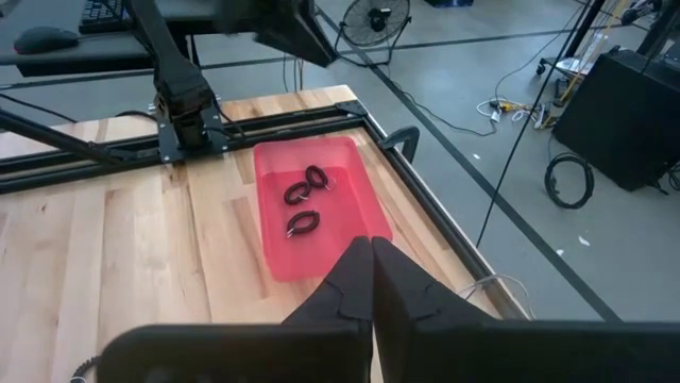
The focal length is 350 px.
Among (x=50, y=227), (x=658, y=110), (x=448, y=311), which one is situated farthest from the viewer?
(x=658, y=110)

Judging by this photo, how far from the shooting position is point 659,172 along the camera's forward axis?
1911 millimetres

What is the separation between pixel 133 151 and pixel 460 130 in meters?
2.097

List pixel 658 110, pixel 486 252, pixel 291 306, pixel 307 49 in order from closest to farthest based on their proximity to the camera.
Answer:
pixel 307 49 < pixel 291 306 < pixel 486 252 < pixel 658 110

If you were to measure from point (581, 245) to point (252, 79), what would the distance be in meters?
2.304

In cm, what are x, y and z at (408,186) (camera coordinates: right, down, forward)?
(14.1, -1.4, 67.2)

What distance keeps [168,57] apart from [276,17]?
318 millimetres

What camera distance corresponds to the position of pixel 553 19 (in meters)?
3.958

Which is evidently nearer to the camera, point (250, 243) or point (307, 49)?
point (307, 49)

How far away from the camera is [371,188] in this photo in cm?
57.5

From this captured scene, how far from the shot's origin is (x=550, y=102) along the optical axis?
259.6 cm

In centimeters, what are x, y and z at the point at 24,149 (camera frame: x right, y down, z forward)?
(-58.8, -8.4, 64.3)

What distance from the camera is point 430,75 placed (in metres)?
2.845

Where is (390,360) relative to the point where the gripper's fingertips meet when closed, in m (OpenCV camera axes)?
(0.002, 0.020, -0.030)

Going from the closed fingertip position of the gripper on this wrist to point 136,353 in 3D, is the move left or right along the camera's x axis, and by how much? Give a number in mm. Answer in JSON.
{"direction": "left", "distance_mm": 31}

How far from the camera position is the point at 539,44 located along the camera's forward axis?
3.454 m

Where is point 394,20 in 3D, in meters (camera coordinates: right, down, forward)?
(0.467, -1.386, 2.744)

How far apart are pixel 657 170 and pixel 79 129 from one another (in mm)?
2600

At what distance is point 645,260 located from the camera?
1.658 metres

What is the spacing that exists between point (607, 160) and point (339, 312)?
257.7 centimetres

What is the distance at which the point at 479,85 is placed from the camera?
276.8 cm

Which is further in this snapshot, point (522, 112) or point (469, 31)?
point (469, 31)

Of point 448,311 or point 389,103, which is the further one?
point 389,103

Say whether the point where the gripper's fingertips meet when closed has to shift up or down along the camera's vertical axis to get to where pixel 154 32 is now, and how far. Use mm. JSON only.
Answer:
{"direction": "up", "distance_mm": 278}

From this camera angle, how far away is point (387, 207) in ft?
2.070

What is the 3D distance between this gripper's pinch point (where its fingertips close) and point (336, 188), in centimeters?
54.6

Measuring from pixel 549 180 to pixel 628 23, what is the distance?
6.502 ft
